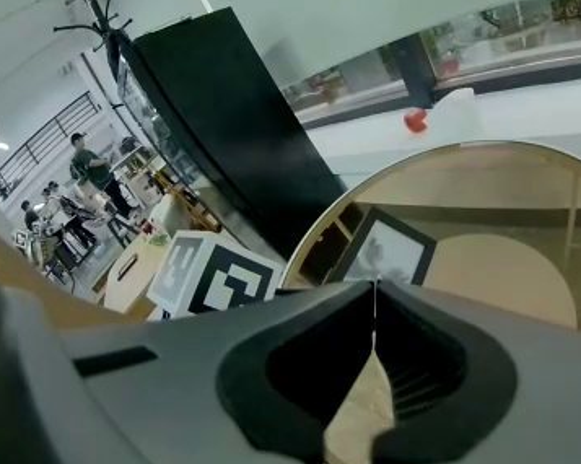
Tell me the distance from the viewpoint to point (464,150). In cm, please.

around 41.4 cm

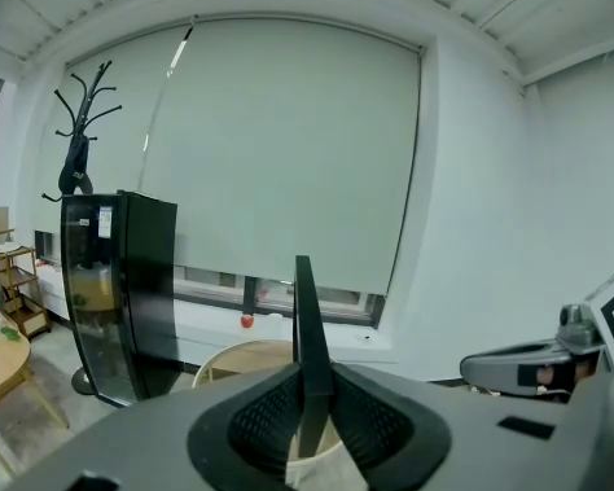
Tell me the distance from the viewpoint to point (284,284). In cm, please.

around 139.6 cm

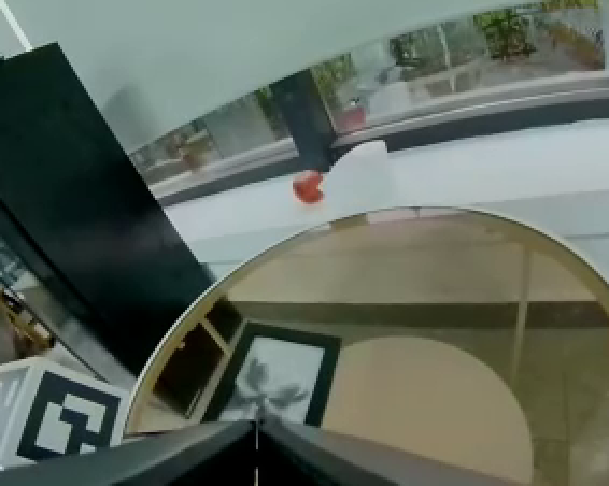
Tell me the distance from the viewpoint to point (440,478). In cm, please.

around 6.4 cm

